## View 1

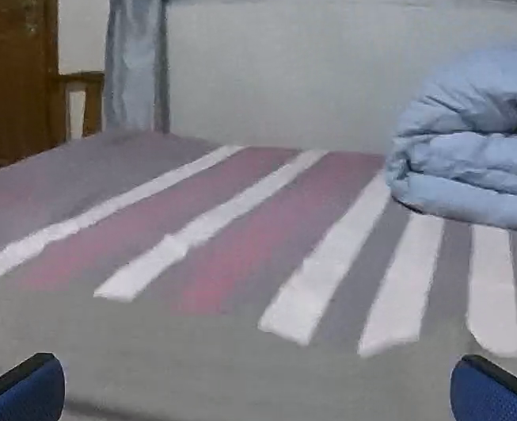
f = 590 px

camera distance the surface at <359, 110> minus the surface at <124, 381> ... 133.8 cm
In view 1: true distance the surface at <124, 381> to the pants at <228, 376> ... 8.4 cm
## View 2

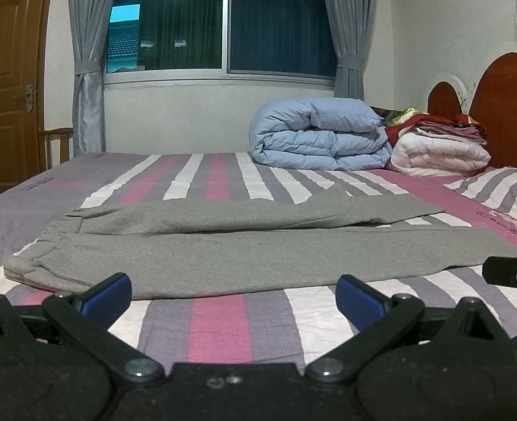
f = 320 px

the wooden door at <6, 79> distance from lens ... 147.0 cm
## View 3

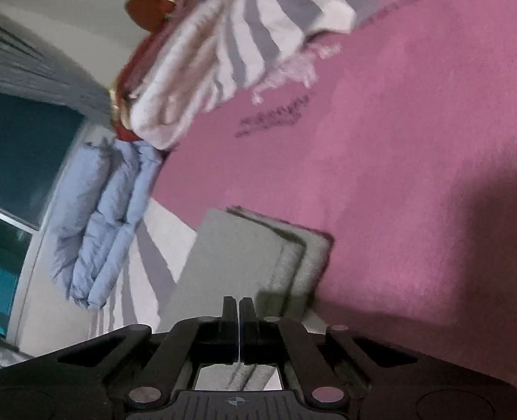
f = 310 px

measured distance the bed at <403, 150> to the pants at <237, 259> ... 12.5 cm
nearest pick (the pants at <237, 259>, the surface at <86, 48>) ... The pants at <237, 259>
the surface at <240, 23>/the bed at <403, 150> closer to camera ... The bed at <403, 150>
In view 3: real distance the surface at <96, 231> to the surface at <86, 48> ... 135.9 cm
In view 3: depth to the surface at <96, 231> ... 82.3 cm
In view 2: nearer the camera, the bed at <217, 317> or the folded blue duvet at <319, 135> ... The bed
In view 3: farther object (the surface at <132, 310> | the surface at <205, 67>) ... The surface at <205, 67>
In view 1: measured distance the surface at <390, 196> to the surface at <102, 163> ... 61.1 cm
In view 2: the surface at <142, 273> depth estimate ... 37.3 cm
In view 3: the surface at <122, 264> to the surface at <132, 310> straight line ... 36.9 cm
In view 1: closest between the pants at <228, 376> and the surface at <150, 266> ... The pants at <228, 376>
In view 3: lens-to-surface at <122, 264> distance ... 80.6 cm
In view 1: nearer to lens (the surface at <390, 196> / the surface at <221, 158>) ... The surface at <390, 196>
